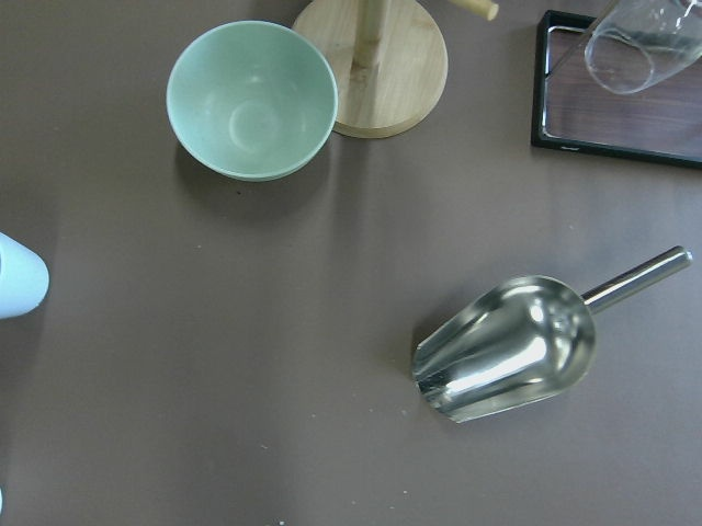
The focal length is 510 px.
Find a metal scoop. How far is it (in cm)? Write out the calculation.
Position in the image: (505, 347)
Opposite edges: (526, 276), (586, 372)
Apparent size = sqrt((586 - 526)**2 + (372 - 276)**2) = 113 px
Physical size ~ 8.9 cm
Distance = focal length * physical size / apparent size = 510 * 8.9 / 113 = 40.2 cm
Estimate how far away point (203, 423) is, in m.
0.414
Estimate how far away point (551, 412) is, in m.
0.434
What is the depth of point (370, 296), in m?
0.440
